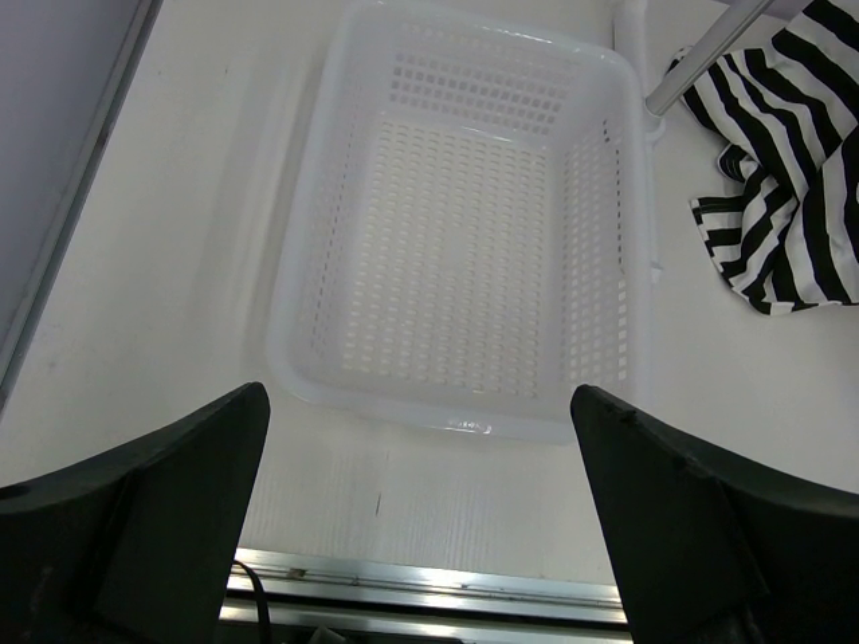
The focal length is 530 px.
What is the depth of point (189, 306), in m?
0.427
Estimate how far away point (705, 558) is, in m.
0.080
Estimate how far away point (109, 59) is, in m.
0.510
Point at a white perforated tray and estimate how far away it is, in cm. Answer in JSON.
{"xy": [463, 281], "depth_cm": 47.4}
